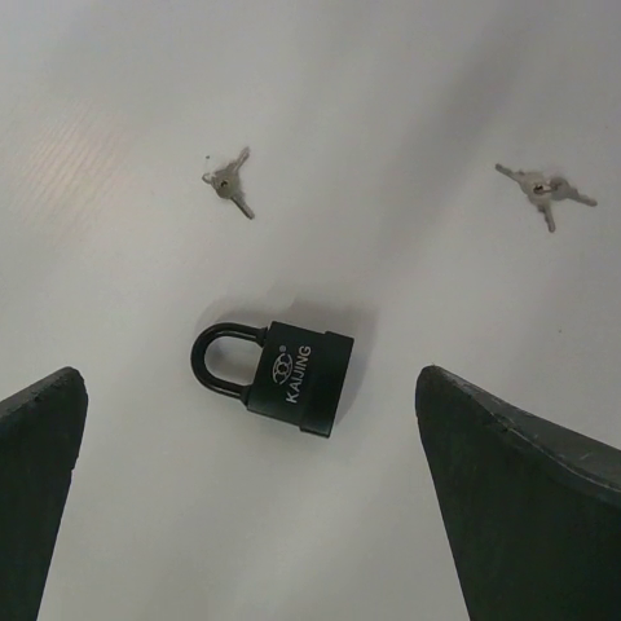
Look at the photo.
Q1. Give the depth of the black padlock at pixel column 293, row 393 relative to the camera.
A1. Roughly 30 centimeters

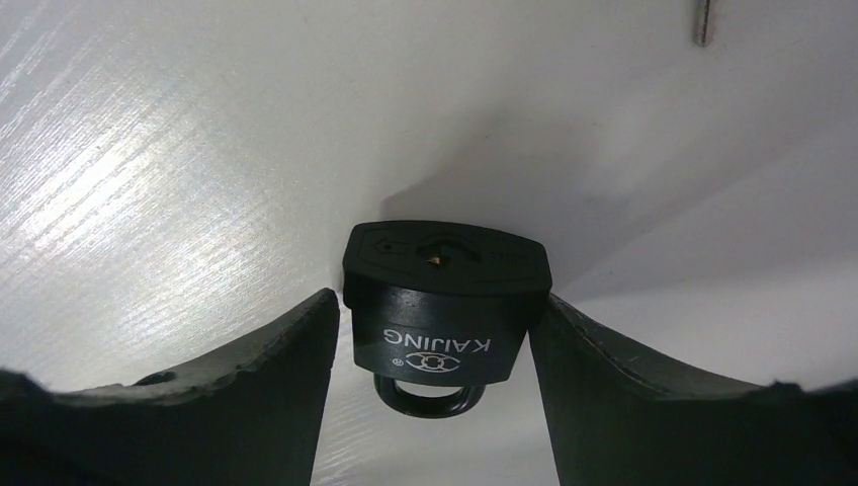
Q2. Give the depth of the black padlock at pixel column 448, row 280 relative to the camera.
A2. Roughly 12 centimeters

